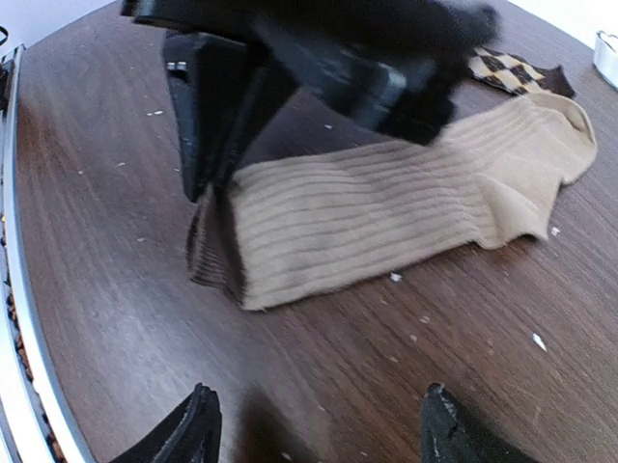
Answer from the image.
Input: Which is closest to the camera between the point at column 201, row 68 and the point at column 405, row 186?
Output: point at column 201, row 68
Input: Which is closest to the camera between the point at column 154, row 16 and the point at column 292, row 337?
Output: point at column 154, row 16
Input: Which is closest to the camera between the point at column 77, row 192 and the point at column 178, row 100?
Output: point at column 178, row 100
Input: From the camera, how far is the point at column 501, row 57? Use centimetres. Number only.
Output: 25.0
